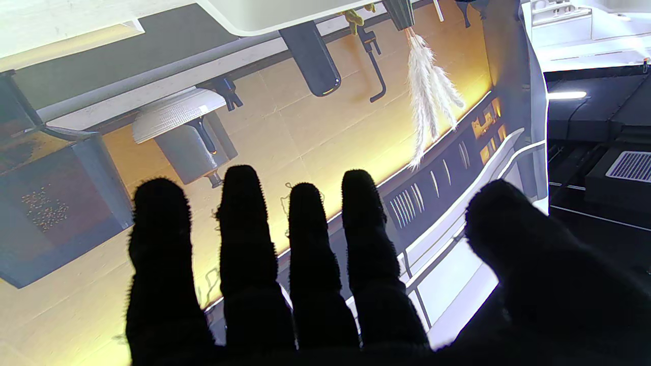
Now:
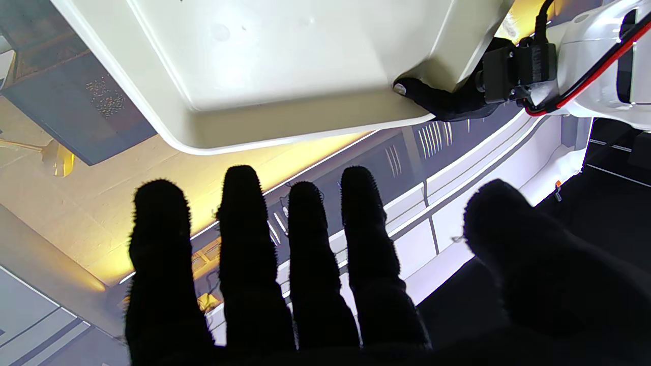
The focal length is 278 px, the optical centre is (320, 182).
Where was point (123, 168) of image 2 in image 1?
[61, 286]
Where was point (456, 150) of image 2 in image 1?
[429, 217]
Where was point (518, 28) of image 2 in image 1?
[464, 100]
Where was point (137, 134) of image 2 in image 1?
[78, 246]
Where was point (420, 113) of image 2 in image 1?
moved
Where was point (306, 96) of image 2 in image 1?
hidden
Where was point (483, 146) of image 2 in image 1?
[454, 208]
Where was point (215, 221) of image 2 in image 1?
hidden
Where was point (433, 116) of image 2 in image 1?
moved
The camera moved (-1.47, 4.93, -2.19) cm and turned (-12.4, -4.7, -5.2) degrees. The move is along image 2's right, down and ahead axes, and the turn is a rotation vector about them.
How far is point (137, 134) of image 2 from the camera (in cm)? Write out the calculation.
In image 1: (78, 246)
Lens distortion: small
Corrected for the turn = (78, 246) rotated by (12.4, 4.7, 5.2) degrees = (117, 163)
Parallax in y = 163 - 134 = 29 px
Pixels from centre = 163 - 182 = -19 px
Depth = (focal length · move down - pixels from centre · move ahead) / parallax = (278 · 4.93 - (-19) · (-2.19)) / 29 = (1370.54 - 41.61) / 29 = 1328.93 / 29 = 45.8 cm
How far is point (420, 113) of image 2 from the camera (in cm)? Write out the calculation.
In image 1: it moved, so can't triangulate
Depth by eye ≈ 34.0 cm
